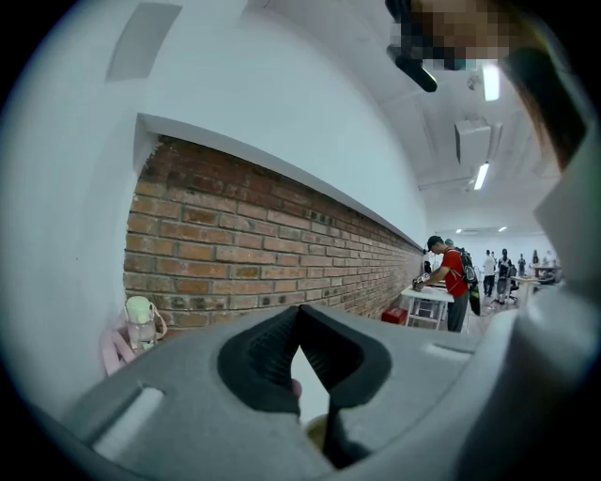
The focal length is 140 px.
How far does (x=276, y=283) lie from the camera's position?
57.6cm

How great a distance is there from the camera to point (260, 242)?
21.35 inches

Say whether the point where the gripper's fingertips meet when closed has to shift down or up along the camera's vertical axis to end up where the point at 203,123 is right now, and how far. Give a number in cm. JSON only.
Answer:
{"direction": "up", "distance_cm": 35.9}

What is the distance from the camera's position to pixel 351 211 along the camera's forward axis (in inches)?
37.12

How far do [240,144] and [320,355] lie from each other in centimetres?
49.0

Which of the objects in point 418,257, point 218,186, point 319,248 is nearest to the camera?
point 218,186

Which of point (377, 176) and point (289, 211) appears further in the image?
point (377, 176)

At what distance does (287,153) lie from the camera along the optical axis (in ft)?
1.46

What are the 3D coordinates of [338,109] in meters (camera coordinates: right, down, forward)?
(0.235, -0.767, 0.663)

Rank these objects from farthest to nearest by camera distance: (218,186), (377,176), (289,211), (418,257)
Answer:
1. (418,257)
2. (377,176)
3. (289,211)
4. (218,186)

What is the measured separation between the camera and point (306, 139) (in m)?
0.50

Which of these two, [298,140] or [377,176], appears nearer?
[298,140]

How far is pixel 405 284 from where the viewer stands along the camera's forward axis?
1.96m

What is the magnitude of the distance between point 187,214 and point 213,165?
0.646 feet

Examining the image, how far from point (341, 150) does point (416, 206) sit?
2343 mm

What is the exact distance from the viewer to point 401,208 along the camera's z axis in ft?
4.29

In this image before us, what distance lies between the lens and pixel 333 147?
602 millimetres

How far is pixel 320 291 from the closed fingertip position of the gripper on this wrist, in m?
0.68

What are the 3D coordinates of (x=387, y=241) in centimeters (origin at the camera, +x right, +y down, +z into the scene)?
(93.9, 5.2, 137.2)

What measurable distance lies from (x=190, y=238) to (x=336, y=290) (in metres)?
0.79

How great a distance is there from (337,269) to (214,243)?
0.67 meters

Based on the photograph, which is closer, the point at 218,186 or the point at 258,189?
the point at 218,186

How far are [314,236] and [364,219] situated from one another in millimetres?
576

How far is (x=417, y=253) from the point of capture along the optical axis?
2.75 metres

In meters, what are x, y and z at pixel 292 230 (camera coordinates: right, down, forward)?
(-0.031, -0.029, 0.636)

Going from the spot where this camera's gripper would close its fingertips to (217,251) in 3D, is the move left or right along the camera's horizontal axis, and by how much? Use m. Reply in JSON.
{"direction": "left", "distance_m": 0.286}

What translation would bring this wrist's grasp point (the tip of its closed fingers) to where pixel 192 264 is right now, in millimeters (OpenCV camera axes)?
(-351, 35, 281)
